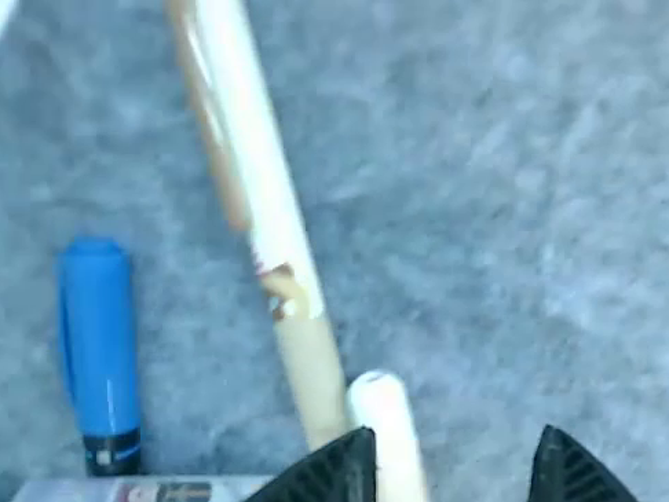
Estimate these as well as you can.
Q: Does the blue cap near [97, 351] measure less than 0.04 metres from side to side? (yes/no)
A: yes
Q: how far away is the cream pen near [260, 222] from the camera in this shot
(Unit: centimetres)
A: It's roughly 11.4 centimetres from the lens.
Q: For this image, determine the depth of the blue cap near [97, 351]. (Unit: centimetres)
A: That's 12.4 centimetres.
